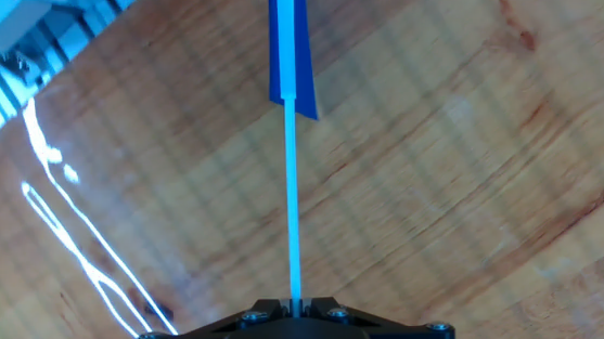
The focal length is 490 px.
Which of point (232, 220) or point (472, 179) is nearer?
point (472, 179)

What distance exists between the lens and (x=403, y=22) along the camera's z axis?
0.289 m

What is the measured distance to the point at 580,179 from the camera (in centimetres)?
28.2

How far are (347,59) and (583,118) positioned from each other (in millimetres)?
138

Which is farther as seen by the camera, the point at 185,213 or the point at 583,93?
the point at 185,213

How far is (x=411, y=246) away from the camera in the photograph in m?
0.299

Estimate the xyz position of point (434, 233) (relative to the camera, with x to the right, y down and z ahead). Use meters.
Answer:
(0.080, 0.039, 0.296)

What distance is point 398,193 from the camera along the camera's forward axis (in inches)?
11.70

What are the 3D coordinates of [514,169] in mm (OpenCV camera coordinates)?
(124, 0, 287)

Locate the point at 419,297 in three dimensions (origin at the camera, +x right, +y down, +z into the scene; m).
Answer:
(0.072, 0.079, 0.301)

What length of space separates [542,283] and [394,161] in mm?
113

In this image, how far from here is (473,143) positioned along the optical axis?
0.289 m

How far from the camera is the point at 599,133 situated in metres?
0.279

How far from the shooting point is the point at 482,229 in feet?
0.958

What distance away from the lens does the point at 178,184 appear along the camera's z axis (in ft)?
1.053

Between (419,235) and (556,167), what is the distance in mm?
87

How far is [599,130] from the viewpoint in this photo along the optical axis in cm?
27.8

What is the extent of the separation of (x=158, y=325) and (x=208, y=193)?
0.098m

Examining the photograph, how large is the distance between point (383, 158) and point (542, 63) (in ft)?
0.338

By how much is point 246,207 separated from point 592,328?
22.1 cm
